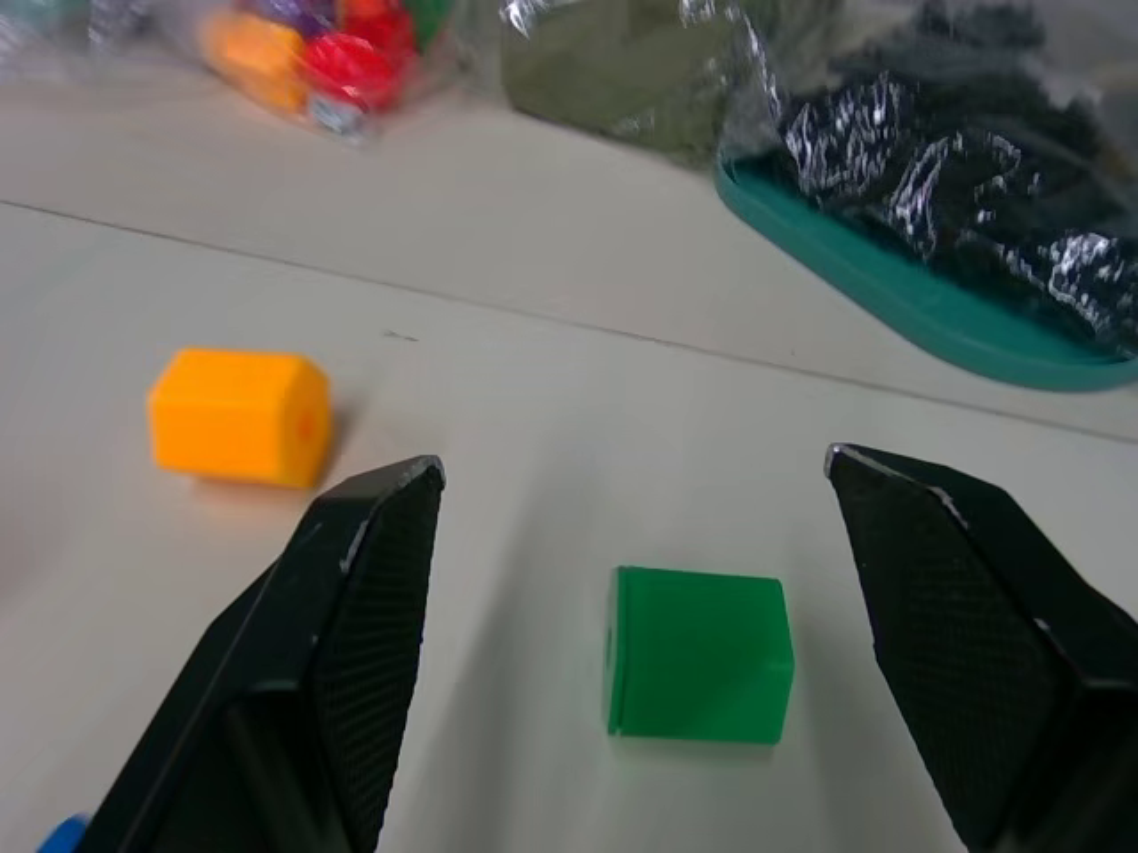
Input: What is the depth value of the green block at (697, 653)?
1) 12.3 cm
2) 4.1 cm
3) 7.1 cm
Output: 1) 12.3 cm
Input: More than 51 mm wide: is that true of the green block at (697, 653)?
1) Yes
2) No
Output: 2) No
